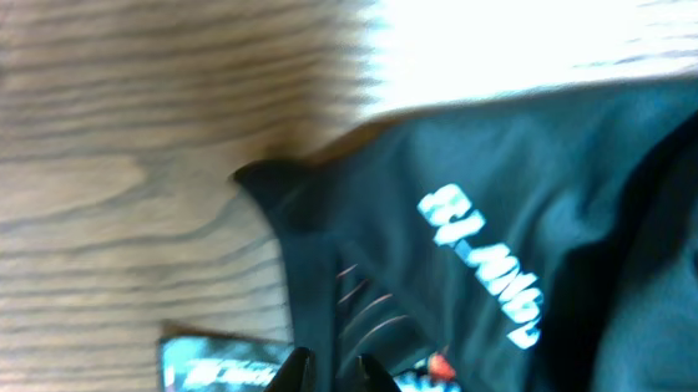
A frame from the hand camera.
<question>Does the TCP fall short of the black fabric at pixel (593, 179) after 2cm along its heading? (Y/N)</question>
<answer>Y</answer>
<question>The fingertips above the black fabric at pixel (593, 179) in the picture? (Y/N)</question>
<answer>N.</answer>
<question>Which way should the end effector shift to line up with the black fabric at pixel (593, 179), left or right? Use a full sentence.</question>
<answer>To line up with the black fabric at pixel (593, 179), the gripper must shift right.</answer>
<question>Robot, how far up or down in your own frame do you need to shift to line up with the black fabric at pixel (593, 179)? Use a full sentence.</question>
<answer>In the end effector frame, the vertical misalignment between the approach axis and the black fabric at pixel (593, 179) is 3.4cm up.</answer>
